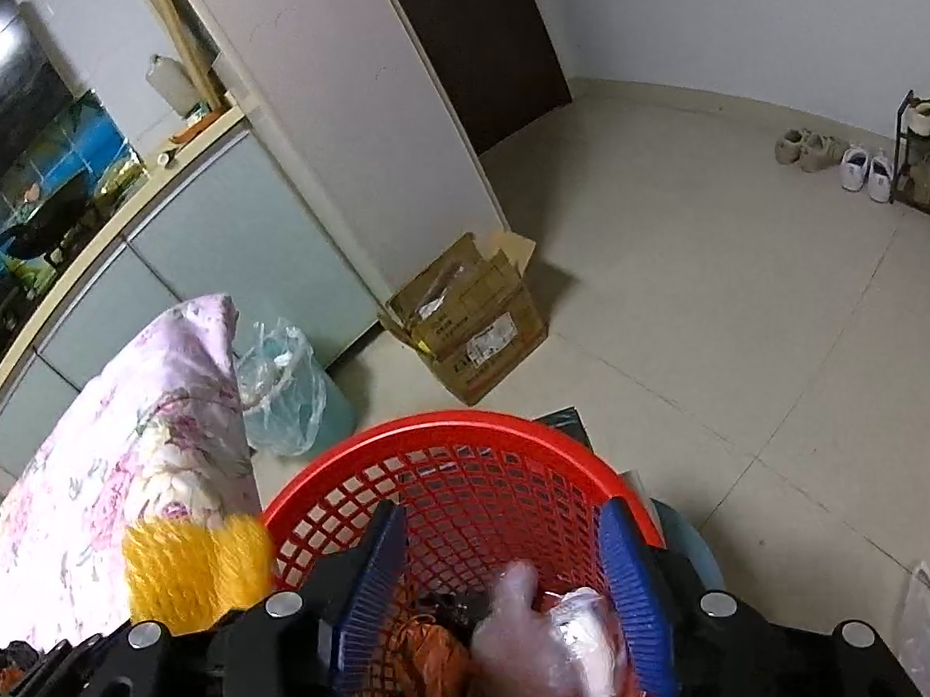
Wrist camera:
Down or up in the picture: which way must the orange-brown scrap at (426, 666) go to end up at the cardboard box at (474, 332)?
up
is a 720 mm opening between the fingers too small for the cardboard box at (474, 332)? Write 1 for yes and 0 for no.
0
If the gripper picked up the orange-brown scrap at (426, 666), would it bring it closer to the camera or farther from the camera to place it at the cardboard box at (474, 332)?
farther
